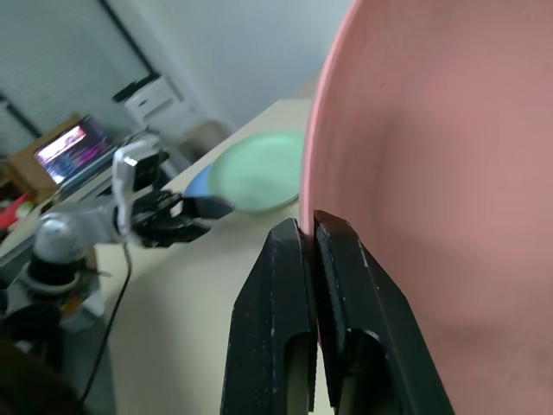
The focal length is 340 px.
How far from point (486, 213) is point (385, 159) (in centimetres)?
4.3

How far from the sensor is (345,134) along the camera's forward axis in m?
0.104

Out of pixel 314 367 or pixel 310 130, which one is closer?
pixel 314 367

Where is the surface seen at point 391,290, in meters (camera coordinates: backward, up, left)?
(-0.065, -0.016, -0.023)

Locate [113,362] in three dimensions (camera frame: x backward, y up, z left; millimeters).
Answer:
(-441, -202, 206)

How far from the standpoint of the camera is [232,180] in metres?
0.607

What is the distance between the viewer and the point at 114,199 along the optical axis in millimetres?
408

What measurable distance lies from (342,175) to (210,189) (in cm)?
48.4

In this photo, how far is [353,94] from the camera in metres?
0.104

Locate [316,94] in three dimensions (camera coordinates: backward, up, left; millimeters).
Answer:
(-88, 29, -12)

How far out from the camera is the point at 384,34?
10.5 centimetres

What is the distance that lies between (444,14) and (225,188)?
19.83 inches

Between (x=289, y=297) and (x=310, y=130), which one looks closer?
(x=289, y=297)

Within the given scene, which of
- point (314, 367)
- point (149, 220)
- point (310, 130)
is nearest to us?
point (314, 367)

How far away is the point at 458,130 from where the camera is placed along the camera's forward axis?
0.406ft

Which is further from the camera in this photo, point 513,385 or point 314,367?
point 513,385

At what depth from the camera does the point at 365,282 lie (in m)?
0.066

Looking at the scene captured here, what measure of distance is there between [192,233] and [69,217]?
15.3cm

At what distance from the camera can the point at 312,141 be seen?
86 mm

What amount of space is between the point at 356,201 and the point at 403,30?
0.057m

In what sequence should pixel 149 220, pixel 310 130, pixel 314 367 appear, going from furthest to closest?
pixel 149 220 → pixel 310 130 → pixel 314 367

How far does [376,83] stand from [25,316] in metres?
0.501

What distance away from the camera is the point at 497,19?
0.395 feet
